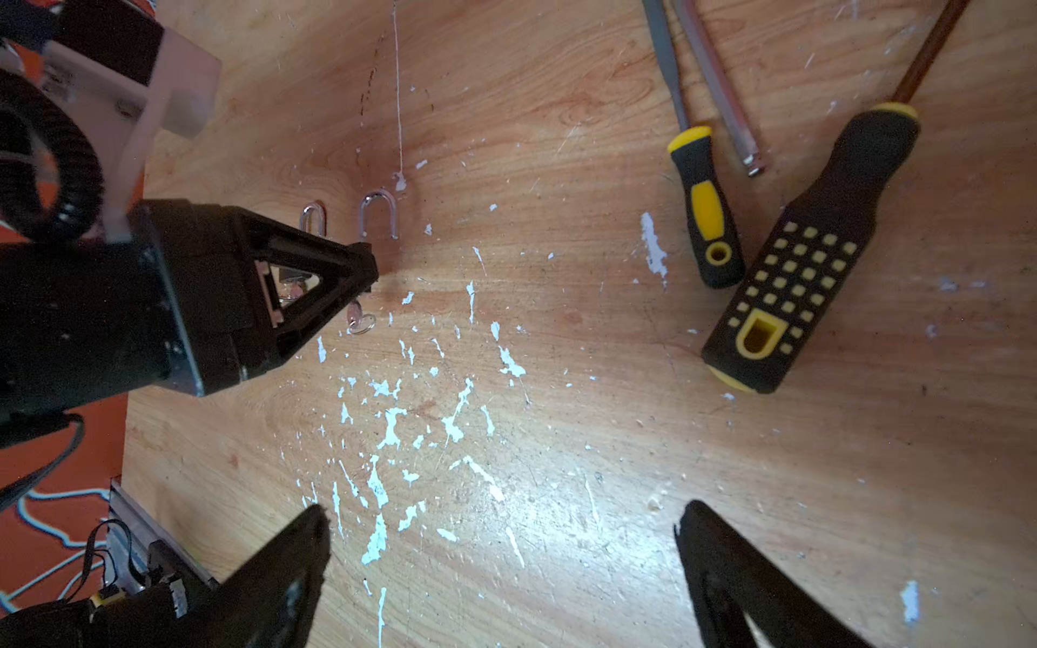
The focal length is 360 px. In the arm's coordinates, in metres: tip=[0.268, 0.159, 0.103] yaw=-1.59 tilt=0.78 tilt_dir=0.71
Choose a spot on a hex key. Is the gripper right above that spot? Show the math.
Hex key: pixel (724, 95)
Where the gripper would land: (608, 442)
Error right in the image ≈ 0.052 m
Error up in the image ≈ 0.136 m
Image right, in the arm's axes = (cos(yaw), sin(yaw)) = (cos(-1.59), sin(-1.59)) = (-0.019, -1.000)
Image up, in the arm's axes = (-sin(yaw), cos(yaw)) = (1.000, -0.019)
Move = error right * image right + error up * image up = 0.052 * (-0.019, -1.000) + 0.136 * (1.000, -0.019) = (0.135, -0.055) m
New position = tip + move = (0.268, 0.159) + (0.135, -0.055) = (0.403, 0.104) m
Distance to move = sqrt(0.135^2 + (-0.055)^2) = 0.146 m
Lined up (within 0.02 m)? 0.146 >= 0.02, so no
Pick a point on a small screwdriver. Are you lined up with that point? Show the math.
Small screwdriver: pixel (706, 207)
Where the gripper would land: (608, 442)
Error right in the image ≈ 0.045 m
Error up in the image ≈ 0.092 m
Image right, in the arm's axes = (cos(yaw), sin(yaw)) = (cos(-1.59), sin(-1.59)) = (-0.019, -1.000)
Image up, in the arm's axes = (-sin(yaw), cos(yaw)) = (1.000, -0.019)
Move = error right * image right + error up * image up = 0.045 * (-0.019, -1.000) + 0.092 * (1.000, -0.019) = (0.091, -0.047) m
New position = tip + move = (0.268, 0.159) + (0.091, -0.047) = (0.359, 0.112) m
Distance to move = sqrt(0.091^2 + (-0.047)^2) = 0.102 m
Lined up (within 0.02 m)? 0.102 >= 0.02, so no
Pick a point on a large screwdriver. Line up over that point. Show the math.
Large screwdriver: pixel (813, 252)
Where the gripper would land: (608, 442)
Error right in the image ≈ 0.074 m
Error up in the image ≈ 0.069 m
Image right, in the arm's axes = (cos(yaw), sin(yaw)) = (cos(-1.59), sin(-1.59)) = (-0.019, -1.000)
Image up, in the arm's axes = (-sin(yaw), cos(yaw)) = (1.000, -0.019)
Move = error right * image right + error up * image up = 0.074 * (-0.019, -1.000) + 0.069 * (1.000, -0.019) = (0.068, -0.075) m
New position = tip + move = (0.268, 0.159) + (0.068, -0.075) = (0.336, 0.084) m
Distance to move = sqrt(0.068^2 + (-0.075)^2) = 0.101 m
Lined up already (within 0.02 m)? 0.101 >= 0.02, so no
